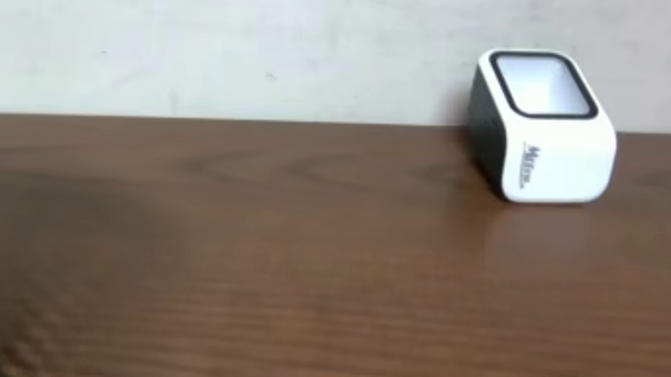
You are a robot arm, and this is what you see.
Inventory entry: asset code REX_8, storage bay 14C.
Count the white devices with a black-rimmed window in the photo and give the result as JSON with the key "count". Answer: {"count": 1}
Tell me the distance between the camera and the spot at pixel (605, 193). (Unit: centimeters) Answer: Approximately 53 cm.
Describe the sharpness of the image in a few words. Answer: Soft and somewhat blurry.
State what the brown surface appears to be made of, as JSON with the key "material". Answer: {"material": "wood"}
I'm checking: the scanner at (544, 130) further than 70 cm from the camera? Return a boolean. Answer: False
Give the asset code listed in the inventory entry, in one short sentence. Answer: The asset code is REX_8.
